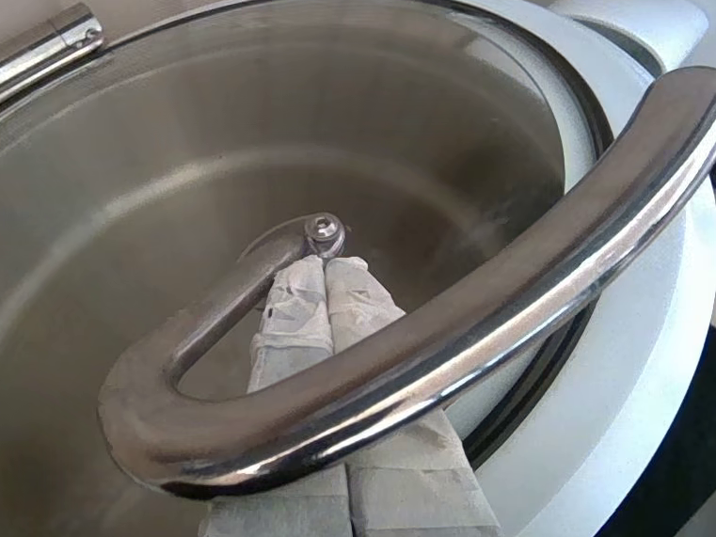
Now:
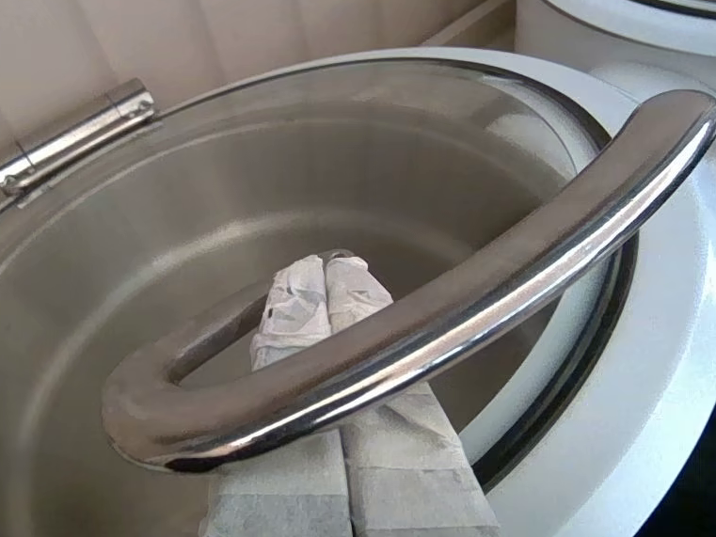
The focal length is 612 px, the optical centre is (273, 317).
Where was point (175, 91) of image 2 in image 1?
[125, 18]
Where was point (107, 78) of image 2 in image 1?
[50, 2]
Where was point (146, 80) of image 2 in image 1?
[92, 5]
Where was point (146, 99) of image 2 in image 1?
[93, 26]
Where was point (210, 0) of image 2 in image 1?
out of view
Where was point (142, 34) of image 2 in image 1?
out of view
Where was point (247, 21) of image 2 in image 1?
out of view
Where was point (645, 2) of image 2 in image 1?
out of view
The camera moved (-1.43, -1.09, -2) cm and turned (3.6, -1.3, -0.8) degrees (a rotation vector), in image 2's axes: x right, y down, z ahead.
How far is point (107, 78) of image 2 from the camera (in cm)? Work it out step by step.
In image 1: (50, 2)
Lens distortion: small
Corrected for the turn = (50, 2) rotated by (-3.6, 1.3, 0.8) degrees = (76, 49)
Disparity in x = 76 - 107 = -31 px
Pixels from centre = 76 - 273 = -197 px
Depth = (focal length * move right - pixels from centre * move ahead) / disparity = (612 * (-1.43) - (-197) * (-2)) / (-31) = (-875.16 - 394) / (-31) = -1269.16 / (-31) = 40.9 cm
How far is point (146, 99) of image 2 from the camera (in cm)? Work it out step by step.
In image 1: (93, 26)
Lens distortion: small
Corrected for the turn = (93, 26) rotated by (-3.6, 1.3, 0.8) degrees = (116, 71)
Disparity in x = 116 - 146 = -30 px
Pixels from centre = 116 - 273 = -157 px
Depth = (focal length * move right - pixels from centre * move ahead) / disparity = (612 * (-1.43) - (-157) * (-2)) / (-30) = (-875.16 - 314) / (-30) = -1189.16 / (-30) = 39.6 cm
